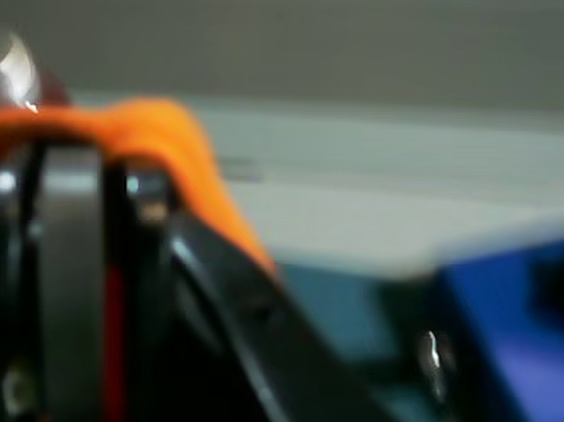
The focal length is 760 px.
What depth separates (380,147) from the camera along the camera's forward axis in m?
0.547

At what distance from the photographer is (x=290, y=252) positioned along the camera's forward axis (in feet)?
1.604

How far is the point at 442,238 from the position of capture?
501mm

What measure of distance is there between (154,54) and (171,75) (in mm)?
21

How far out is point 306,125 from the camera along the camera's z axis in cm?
55.9

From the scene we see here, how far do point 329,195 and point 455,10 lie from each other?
0.133m

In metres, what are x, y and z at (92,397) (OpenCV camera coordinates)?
(-0.024, 0.024, 0.093)

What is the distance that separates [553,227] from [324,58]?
174 millimetres

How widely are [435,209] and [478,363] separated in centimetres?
13.0

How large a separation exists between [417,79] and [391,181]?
69 mm

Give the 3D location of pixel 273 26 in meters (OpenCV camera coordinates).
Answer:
(-0.009, -0.119, 0.509)

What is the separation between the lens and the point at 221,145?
542mm

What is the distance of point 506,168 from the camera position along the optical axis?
1.762ft

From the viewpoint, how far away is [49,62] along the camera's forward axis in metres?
0.552

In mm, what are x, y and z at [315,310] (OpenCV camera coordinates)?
(17, 59, 463)

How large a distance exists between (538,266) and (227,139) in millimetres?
217

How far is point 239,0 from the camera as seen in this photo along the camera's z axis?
0.496m

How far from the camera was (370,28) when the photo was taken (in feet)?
1.653
